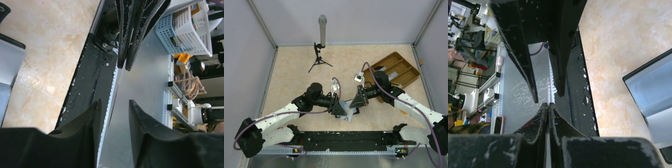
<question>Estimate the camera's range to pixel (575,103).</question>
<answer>38.4 cm.</answer>
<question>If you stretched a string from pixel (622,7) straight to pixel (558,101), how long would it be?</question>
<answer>28.0 cm.</answer>
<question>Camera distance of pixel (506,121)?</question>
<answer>63.2 cm.</answer>
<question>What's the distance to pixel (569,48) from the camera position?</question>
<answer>15.5 cm.</answer>
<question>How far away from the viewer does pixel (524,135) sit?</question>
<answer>7.1 cm.</answer>
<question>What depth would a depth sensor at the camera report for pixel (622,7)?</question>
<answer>35.0 cm.</answer>
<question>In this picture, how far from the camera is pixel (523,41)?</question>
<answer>13.4 cm.</answer>
